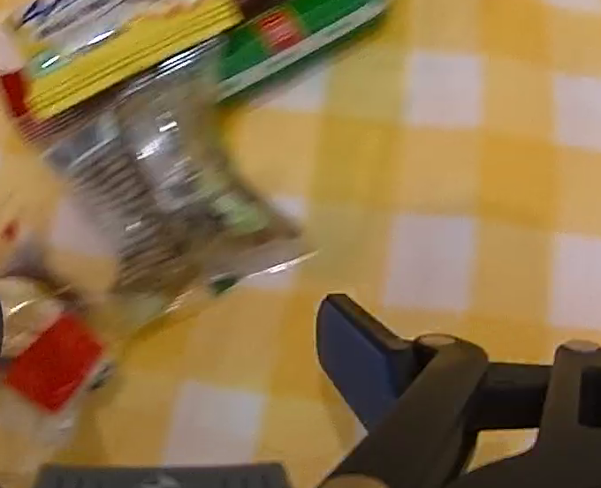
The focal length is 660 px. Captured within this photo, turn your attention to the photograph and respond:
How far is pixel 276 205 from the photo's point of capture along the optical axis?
0.216 meters

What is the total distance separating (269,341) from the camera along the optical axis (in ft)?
0.663

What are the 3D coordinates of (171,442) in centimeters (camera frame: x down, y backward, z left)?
(6.1, -19.2, 3.7)

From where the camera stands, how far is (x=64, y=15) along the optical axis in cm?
20.7

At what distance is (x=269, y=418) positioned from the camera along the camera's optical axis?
19.4 cm

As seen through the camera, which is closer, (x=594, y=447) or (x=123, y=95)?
(x=594, y=447)

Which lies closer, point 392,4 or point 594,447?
point 594,447

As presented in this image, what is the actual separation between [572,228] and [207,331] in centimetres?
12.5

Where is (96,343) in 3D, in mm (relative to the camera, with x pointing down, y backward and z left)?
(29, -182, 57)

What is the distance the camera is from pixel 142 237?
0.595 feet

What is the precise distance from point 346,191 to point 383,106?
0.035 m

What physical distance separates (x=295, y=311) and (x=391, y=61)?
0.096 metres

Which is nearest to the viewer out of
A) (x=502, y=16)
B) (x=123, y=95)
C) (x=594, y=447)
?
(x=594, y=447)

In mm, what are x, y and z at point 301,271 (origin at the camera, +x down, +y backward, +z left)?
(9, -209, -1)

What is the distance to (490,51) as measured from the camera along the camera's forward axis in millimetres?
233

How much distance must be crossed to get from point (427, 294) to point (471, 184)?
0.040 m

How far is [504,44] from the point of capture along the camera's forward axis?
234 mm

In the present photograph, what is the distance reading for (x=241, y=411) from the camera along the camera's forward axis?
195mm

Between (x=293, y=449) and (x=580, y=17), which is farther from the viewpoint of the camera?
(x=580, y=17)

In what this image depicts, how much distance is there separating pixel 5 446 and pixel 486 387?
0.522ft

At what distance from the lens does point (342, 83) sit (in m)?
0.229

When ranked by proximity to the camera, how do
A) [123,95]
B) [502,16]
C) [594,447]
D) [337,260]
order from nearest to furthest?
1. [594,447]
2. [123,95]
3. [337,260]
4. [502,16]

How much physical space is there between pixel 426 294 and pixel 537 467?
0.457 ft
